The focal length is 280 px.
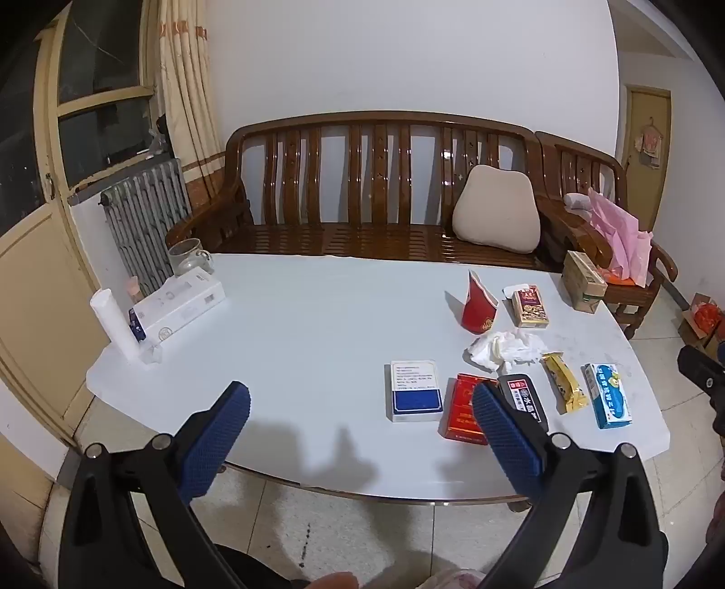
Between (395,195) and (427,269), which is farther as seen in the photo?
(395,195)

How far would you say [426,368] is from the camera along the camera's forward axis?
351mm

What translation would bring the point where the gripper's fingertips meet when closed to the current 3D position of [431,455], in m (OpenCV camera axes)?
(0.081, 0.135, 0.144)

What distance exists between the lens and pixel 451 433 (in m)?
0.28

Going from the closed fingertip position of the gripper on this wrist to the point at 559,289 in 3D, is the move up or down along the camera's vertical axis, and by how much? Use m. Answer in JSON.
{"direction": "up", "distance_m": 0.069}

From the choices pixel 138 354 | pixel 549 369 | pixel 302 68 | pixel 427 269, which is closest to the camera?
pixel 549 369

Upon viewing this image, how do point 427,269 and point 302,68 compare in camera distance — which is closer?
point 427,269

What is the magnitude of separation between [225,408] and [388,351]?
335mm

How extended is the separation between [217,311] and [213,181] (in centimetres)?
108.7

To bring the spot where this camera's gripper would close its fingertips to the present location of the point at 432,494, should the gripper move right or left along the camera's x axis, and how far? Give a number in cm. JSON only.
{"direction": "right", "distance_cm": 7.7}

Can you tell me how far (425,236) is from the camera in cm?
122.6

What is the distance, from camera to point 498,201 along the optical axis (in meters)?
1.07

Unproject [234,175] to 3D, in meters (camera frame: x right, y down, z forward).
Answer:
(-0.669, -0.691, 1.256)

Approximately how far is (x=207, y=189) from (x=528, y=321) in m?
1.45

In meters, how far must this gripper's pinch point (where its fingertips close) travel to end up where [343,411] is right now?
0.22

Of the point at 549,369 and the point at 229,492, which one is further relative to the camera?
the point at 229,492

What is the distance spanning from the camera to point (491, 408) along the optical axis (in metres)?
0.09

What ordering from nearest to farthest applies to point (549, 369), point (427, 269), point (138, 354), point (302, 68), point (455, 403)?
point (455, 403) < point (549, 369) < point (138, 354) < point (427, 269) < point (302, 68)

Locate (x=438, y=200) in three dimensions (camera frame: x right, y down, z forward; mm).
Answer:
(405, -541, 1330)

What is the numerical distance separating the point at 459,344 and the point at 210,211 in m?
1.19

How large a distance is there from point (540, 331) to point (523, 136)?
1192 mm

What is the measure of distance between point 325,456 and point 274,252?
1.05m

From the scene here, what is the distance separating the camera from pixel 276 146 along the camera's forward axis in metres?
1.28

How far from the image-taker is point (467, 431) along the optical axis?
0.27m

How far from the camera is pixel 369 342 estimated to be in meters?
0.42

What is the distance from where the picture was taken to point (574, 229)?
0.79m

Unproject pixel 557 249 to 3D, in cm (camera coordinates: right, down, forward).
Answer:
(79.6, -22.4, 90.3)
